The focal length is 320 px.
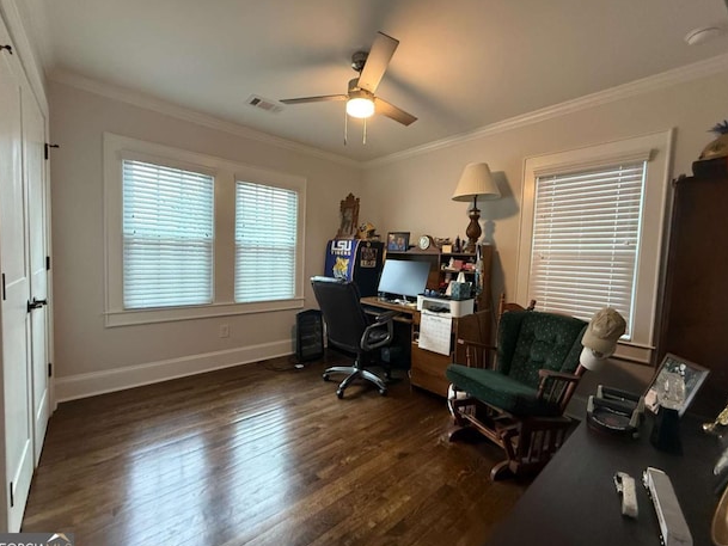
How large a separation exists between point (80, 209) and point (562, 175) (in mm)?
3969

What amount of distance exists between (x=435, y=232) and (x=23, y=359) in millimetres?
3308

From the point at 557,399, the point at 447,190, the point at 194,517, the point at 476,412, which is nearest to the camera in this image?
the point at 194,517

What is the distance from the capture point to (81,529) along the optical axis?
146cm

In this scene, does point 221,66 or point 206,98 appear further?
point 206,98

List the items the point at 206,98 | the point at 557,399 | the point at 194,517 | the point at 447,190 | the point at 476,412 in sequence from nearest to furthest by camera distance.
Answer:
1. the point at 194,517
2. the point at 557,399
3. the point at 476,412
4. the point at 206,98
5. the point at 447,190

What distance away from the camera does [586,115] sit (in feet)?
8.31

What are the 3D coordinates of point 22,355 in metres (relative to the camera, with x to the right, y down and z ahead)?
(-1.63, 0.39, 1.56)

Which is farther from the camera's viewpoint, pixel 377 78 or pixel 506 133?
pixel 506 133

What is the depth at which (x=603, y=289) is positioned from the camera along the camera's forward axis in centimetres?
249

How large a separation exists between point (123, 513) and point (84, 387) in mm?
1626

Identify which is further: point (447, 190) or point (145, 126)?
point (447, 190)

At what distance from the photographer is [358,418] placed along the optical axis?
2.49 meters

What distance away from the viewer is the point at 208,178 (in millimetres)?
3271

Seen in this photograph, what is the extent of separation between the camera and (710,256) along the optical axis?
5.50 ft

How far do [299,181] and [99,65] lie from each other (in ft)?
6.46

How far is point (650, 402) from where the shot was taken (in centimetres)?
127

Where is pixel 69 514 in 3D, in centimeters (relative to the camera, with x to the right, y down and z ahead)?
(-139, 114, 154)

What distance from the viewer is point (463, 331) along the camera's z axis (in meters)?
2.70

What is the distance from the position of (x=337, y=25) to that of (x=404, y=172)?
225 cm

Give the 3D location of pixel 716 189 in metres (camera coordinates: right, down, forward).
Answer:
(1.89, -0.45, 1.68)

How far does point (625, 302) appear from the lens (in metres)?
2.37

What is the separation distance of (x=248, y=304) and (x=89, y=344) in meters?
1.37
